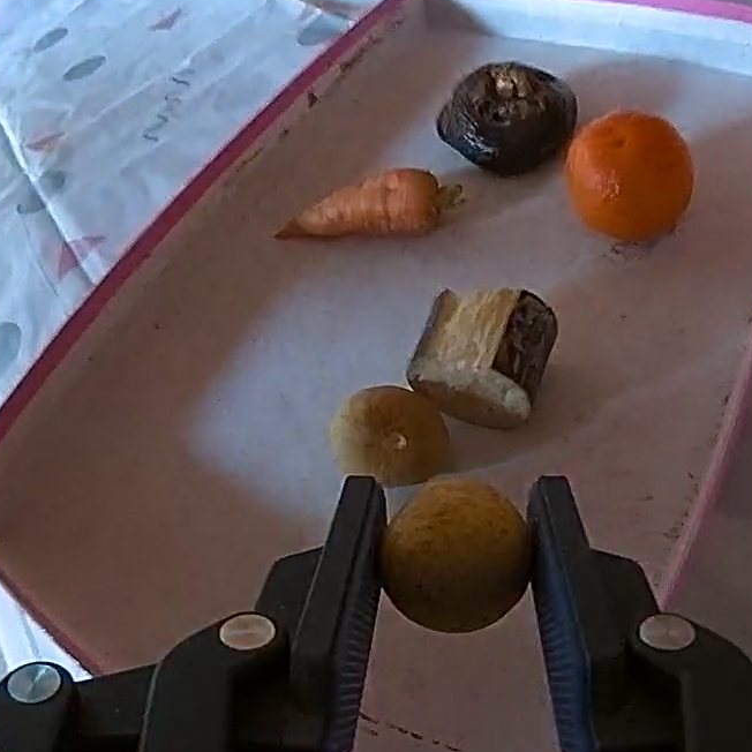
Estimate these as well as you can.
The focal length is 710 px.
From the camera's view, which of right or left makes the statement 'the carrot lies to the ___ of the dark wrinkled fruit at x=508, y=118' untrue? right
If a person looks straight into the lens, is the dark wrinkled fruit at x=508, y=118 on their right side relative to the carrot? no
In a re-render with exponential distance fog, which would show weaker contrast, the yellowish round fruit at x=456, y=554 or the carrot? the carrot
